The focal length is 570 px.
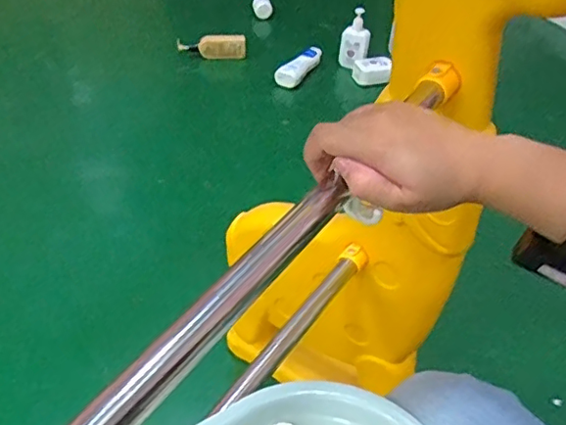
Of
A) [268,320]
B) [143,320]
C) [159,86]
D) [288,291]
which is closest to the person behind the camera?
[288,291]

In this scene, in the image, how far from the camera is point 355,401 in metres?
0.43

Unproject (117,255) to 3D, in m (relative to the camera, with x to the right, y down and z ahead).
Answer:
(-0.370, 0.095, 1.265)

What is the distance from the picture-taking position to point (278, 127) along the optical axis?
179.1cm

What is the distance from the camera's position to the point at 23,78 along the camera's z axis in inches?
82.36

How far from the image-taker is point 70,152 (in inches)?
72.00

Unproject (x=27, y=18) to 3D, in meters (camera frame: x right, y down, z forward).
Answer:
(-0.977, -0.744, 2.174)

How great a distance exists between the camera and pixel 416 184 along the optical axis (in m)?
0.37

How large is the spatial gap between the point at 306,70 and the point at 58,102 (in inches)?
36.68

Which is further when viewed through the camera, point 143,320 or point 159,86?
point 159,86

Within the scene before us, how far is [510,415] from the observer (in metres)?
0.42

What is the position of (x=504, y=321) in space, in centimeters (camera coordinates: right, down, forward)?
(39.2, 19.3, 100.4)

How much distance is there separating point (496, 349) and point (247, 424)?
2.440ft

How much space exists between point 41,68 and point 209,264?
125.0 centimetres

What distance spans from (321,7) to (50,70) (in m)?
1.05

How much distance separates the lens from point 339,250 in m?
0.74

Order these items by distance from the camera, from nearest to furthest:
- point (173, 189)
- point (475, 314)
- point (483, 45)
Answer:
point (483, 45)
point (475, 314)
point (173, 189)

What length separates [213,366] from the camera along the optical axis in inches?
41.32

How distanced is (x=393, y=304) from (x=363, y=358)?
0.13m

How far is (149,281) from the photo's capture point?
129.1cm

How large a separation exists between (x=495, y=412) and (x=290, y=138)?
1.41m

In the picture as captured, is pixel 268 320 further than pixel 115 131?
No

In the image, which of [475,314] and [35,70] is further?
[35,70]
